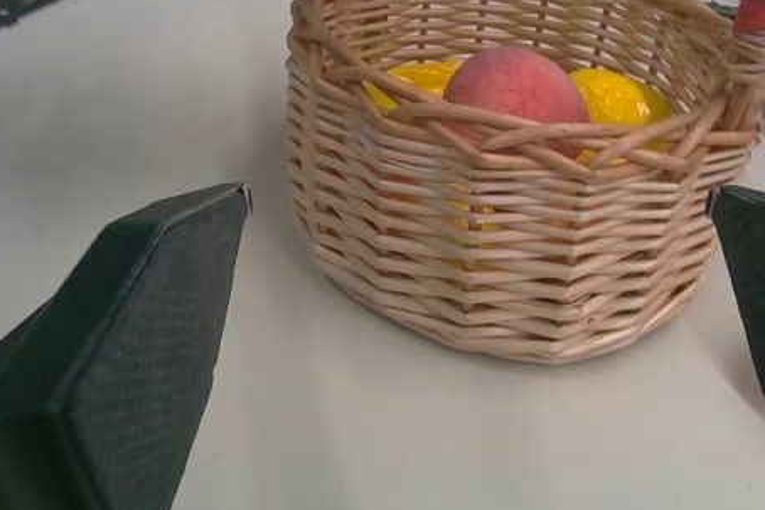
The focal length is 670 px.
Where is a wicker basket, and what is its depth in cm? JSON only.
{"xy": [502, 246], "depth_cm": 22.5}
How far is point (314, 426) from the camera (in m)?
0.22
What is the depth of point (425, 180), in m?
0.22
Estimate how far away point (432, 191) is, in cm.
22.3
